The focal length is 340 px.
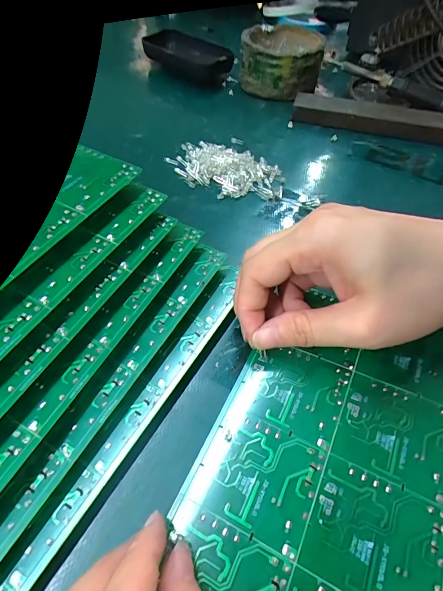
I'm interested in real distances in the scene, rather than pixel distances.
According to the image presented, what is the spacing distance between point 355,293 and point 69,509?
0.514ft

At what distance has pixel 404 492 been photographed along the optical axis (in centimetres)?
14.7

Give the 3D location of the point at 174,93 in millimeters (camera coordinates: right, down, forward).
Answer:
(-50, -212, 359)

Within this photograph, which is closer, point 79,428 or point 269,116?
point 79,428

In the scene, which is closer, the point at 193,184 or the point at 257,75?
the point at 193,184

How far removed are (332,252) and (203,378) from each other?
0.313ft

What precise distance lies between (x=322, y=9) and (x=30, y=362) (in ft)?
1.617

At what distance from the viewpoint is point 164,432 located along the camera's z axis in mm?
172

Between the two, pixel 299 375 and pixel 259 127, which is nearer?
pixel 299 375

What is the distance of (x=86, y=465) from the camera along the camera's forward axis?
0.153 meters

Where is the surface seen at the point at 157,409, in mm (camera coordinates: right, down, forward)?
(-32, 57, 170)

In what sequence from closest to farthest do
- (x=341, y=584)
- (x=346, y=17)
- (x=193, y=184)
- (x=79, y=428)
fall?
(x=341, y=584)
(x=79, y=428)
(x=193, y=184)
(x=346, y=17)

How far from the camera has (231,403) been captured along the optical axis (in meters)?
0.177

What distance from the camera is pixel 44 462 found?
0.475 ft

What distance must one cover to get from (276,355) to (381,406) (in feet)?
0.190

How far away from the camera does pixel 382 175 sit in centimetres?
29.6

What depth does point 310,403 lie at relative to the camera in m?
0.174

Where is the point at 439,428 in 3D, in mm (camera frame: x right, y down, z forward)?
(104, 63, 163)

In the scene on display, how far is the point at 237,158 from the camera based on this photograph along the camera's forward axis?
0.959 ft

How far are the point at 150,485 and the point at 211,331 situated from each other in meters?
0.082

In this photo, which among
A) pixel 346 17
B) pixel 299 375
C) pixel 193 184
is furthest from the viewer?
pixel 346 17

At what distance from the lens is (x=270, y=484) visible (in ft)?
0.500

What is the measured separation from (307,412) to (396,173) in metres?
0.231
